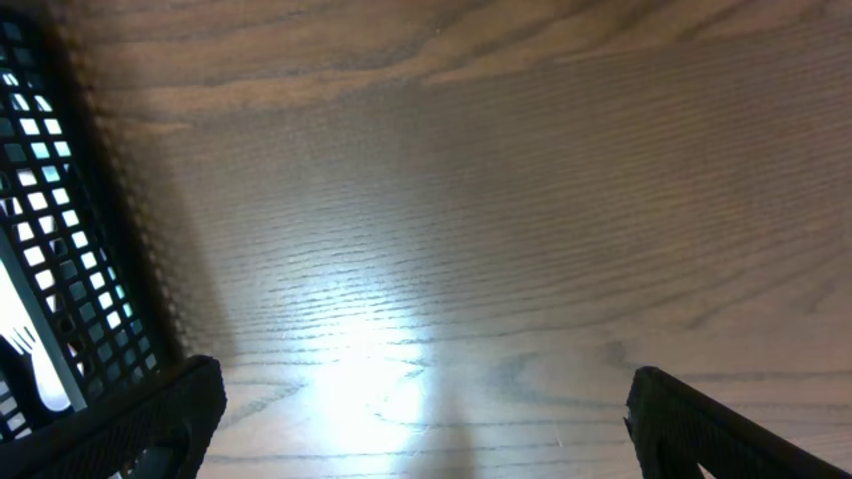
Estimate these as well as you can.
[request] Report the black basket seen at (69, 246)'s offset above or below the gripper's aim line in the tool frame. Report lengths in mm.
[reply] Down 28 mm
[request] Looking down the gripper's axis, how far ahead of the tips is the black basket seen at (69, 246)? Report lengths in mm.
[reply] 132 mm
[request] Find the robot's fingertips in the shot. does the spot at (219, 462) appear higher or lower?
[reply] Lower
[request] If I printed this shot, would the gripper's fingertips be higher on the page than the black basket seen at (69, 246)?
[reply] No
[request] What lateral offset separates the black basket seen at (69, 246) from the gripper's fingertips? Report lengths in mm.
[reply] Left 189 mm
